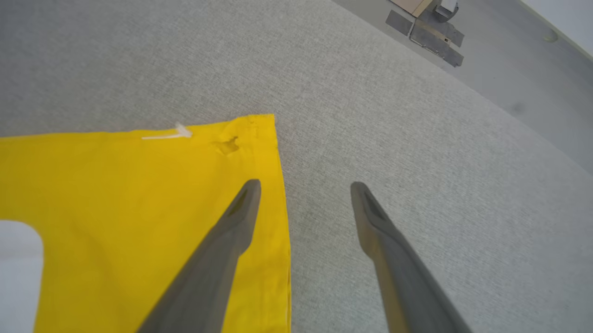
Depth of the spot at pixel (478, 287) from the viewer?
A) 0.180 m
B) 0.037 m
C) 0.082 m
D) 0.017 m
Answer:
A
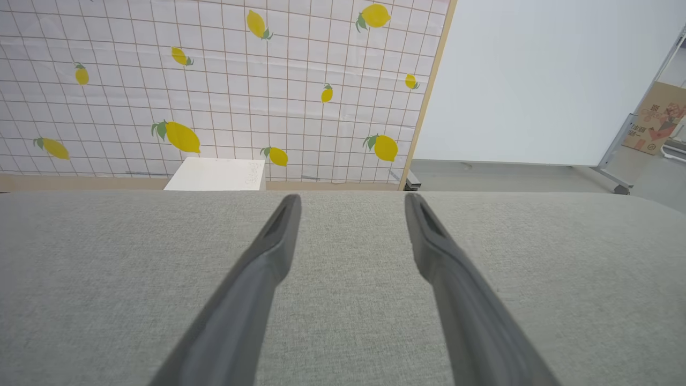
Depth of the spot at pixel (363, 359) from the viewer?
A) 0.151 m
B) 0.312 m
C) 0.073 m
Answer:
A
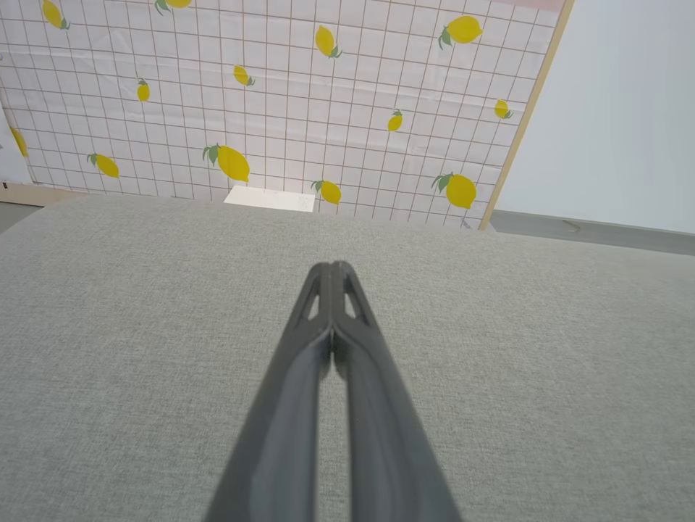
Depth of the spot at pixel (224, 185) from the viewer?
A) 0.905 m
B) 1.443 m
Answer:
A
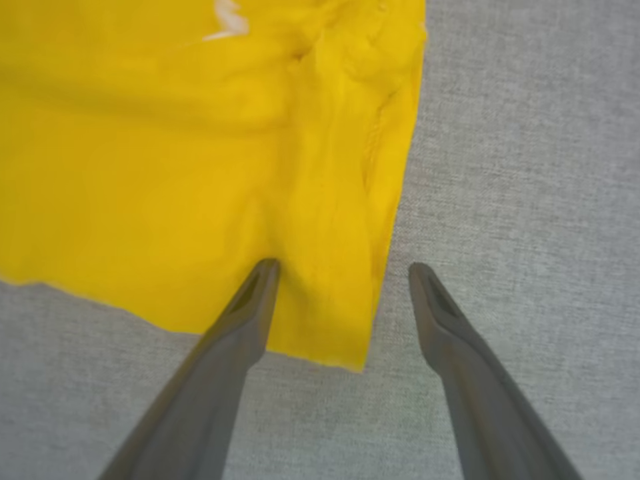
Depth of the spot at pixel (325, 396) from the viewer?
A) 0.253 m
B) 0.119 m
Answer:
B
